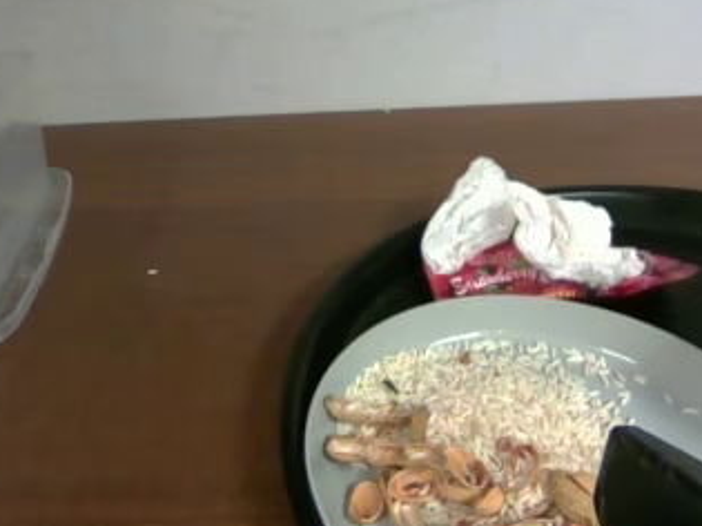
<question>More than 10 cm between the camera and the plate at pixel (x=698, y=393)? If something is missing from the image, reply missing.</question>
<answer>Yes</answer>
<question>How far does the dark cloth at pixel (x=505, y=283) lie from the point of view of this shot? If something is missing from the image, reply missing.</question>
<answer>missing</answer>
